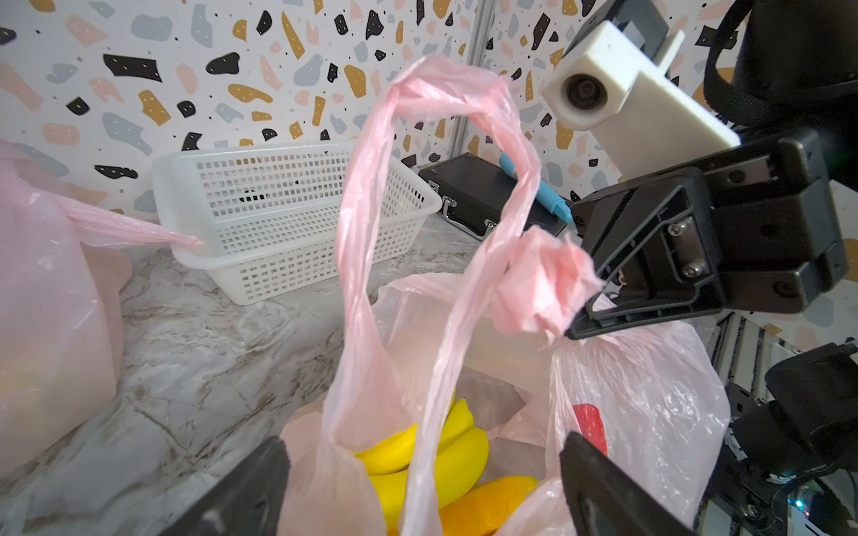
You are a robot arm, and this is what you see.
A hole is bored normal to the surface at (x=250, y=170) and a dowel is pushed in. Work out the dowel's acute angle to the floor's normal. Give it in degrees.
75

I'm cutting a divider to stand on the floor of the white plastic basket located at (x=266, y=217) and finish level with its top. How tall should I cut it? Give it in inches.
3.9

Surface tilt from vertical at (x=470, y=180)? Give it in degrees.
90

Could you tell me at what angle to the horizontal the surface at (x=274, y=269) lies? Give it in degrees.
74

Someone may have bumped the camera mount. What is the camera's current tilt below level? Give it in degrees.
39

